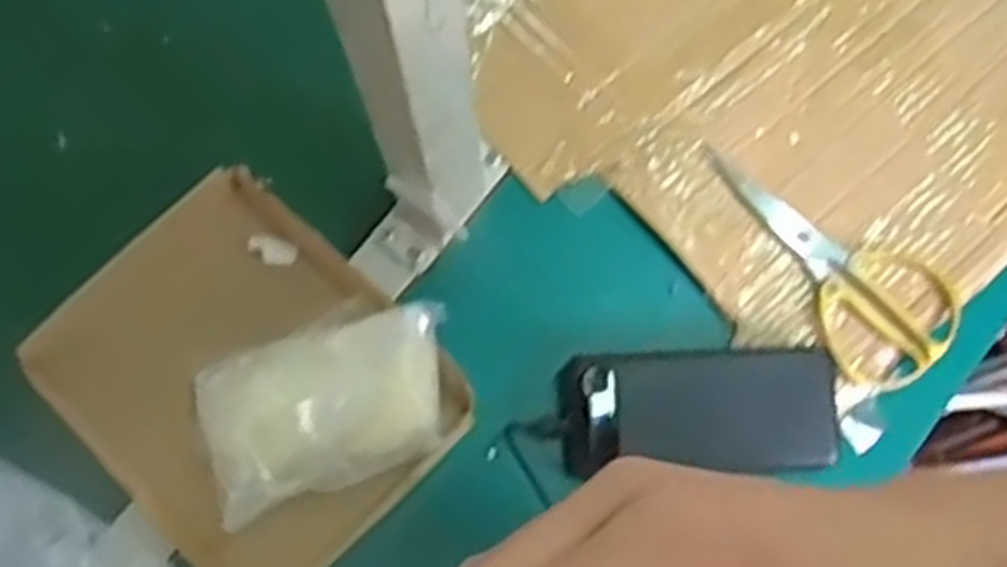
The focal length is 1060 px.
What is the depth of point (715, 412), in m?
0.610
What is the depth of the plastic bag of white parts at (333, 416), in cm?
61.0
